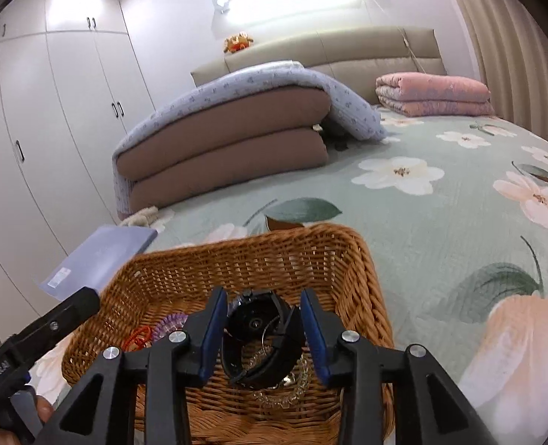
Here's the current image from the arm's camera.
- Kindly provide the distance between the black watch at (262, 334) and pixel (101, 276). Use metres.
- 0.352 metres
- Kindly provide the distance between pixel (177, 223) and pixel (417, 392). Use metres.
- 0.530 metres
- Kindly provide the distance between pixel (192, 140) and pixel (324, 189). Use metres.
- 0.355 metres
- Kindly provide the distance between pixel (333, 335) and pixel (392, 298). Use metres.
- 0.145 metres
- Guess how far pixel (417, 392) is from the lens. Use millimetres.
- 45 millimetres
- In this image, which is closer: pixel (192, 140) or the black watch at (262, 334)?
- the black watch at (262, 334)
